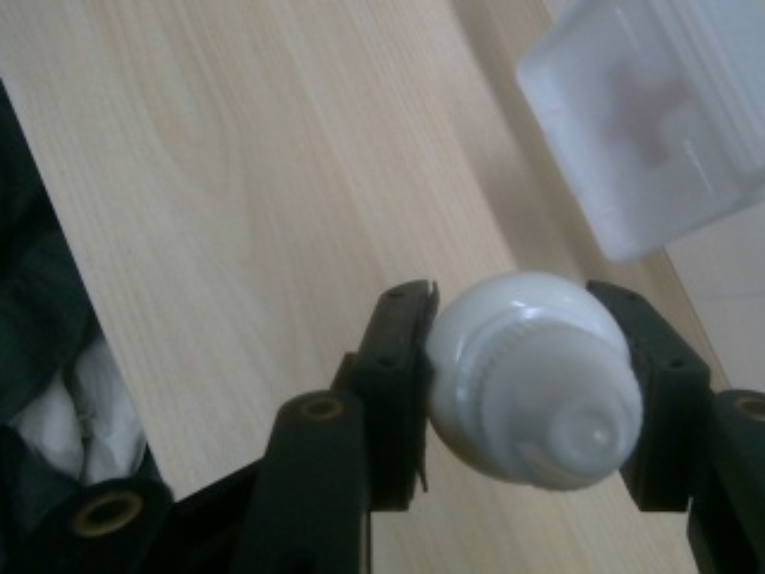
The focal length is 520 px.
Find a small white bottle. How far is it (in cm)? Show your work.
Pixel: (527, 369)
Edges: (433, 381), (637, 381)
Span in pixels = 637 - 433 = 204 px
Actual span ≈ 3.0 cm
Depth = focal length * actual span / span in pixels = 520 * 3.0 / 204 = 7.6 cm
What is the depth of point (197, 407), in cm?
20.3
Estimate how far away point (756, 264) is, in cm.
20.9
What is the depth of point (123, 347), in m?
0.20
